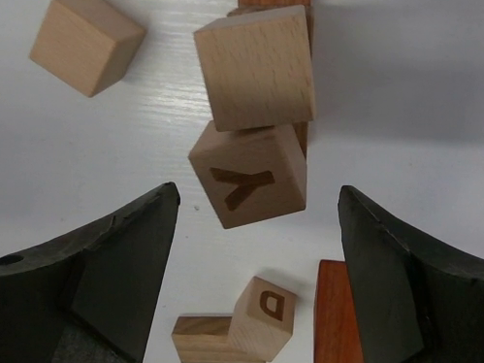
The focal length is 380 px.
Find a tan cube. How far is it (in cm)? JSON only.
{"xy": [86, 44], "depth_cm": 15.3}
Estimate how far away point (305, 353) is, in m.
0.263
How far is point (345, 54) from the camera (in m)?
0.173
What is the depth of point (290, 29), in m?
0.099
